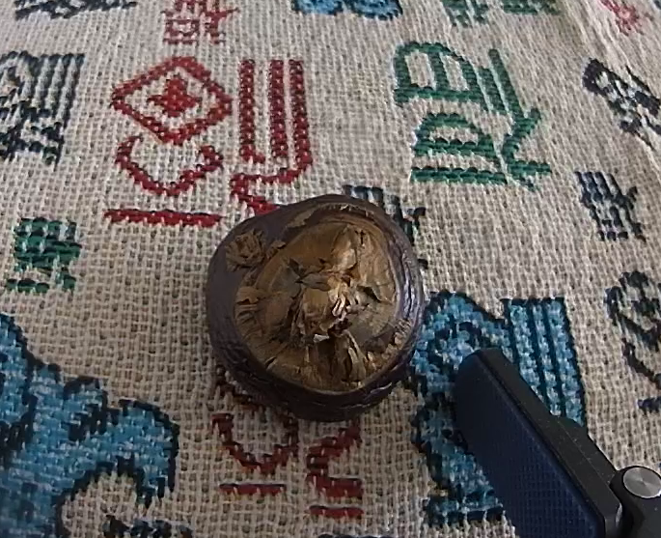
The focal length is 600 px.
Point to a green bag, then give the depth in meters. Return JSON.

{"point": null, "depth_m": null}

how far between pixel column 69, row 363 and the dark wrinkled fruit at column 316, row 308
Give it in meters. Return JSON.

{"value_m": 0.054}

